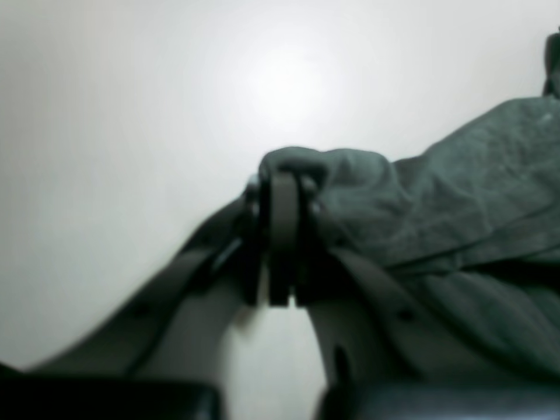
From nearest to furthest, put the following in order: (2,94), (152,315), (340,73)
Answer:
(152,315), (2,94), (340,73)

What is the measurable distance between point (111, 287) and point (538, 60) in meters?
0.29

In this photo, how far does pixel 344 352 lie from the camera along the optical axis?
7.5cm

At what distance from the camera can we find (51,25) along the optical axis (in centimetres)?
13.0

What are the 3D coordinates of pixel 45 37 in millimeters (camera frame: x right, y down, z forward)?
(-98, -72, 129)

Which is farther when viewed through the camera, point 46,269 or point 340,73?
point 340,73

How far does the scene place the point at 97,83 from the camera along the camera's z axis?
13.5 cm

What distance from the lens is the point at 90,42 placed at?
13.4cm

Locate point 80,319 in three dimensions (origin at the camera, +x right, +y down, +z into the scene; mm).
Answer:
(-81, 45, 126)

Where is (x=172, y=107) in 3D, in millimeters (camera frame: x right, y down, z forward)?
(-50, -47, 145)

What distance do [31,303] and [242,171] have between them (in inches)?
4.02

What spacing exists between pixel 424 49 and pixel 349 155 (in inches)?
3.69

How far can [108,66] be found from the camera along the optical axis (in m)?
0.14

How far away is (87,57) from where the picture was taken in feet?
0.44

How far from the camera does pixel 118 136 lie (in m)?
0.14

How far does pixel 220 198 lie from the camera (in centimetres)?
14.8

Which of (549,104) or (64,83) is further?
(549,104)

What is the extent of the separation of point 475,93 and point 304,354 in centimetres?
18.4

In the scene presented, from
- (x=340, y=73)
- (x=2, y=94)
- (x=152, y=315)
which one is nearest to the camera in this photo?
(x=152, y=315)

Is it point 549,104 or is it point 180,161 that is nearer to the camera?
point 180,161

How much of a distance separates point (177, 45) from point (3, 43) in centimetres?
6.8

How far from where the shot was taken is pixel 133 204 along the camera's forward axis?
5.37 inches

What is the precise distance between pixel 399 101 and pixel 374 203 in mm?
67
